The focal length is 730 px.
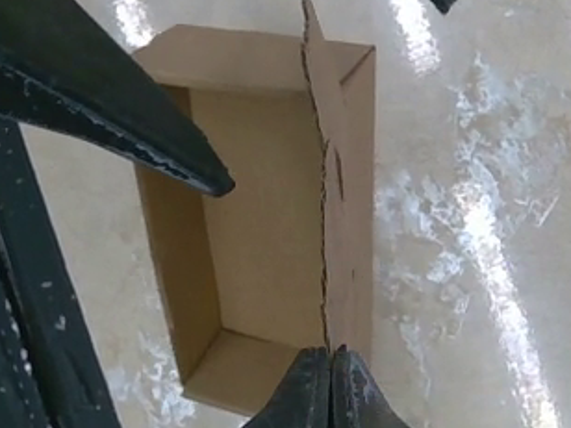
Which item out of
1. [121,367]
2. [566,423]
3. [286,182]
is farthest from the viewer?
[121,367]

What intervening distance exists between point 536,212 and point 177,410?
240mm

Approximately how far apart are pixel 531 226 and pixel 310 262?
13.4 centimetres

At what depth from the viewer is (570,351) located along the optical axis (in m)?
0.399

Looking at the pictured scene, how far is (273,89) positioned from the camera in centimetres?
26.7

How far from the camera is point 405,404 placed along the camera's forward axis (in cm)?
41.2

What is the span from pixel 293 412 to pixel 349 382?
1.7cm

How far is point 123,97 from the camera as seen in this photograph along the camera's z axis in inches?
6.54

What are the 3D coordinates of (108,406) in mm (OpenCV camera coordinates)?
(-106, 117, 440)

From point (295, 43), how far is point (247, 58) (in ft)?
0.065

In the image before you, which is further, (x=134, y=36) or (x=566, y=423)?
(x=134, y=36)

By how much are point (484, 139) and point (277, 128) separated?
0.481 feet

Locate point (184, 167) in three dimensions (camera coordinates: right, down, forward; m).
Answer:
(-0.023, -0.010, 0.171)

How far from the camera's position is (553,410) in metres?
0.399

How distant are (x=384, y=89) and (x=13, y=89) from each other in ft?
0.989

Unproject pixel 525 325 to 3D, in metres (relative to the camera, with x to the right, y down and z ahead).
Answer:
(0.137, 0.063, 0.403)

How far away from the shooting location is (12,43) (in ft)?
0.472

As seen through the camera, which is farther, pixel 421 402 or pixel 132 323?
pixel 132 323

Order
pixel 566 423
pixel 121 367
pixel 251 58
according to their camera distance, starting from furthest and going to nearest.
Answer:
pixel 121 367
pixel 566 423
pixel 251 58

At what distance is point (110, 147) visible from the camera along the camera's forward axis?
0.161 meters

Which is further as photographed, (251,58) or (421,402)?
(421,402)

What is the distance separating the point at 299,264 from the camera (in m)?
0.367

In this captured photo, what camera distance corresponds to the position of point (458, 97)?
16.32 inches
